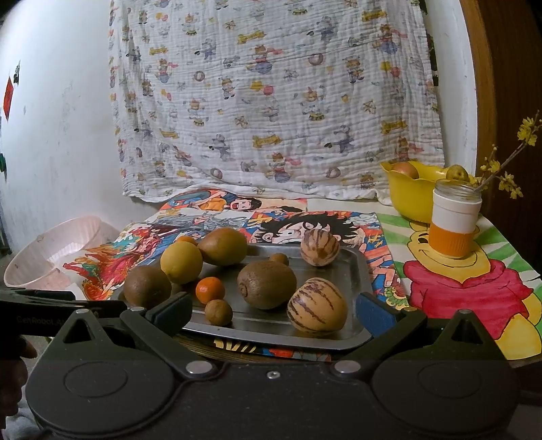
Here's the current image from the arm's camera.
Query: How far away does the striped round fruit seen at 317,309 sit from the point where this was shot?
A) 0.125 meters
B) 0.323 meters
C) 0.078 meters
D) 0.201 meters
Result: D
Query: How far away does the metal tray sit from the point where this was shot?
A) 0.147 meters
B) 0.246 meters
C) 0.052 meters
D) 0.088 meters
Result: B
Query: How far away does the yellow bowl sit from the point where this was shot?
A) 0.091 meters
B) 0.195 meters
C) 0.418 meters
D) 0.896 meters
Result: C
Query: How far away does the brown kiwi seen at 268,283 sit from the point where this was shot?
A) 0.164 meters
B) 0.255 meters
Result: B
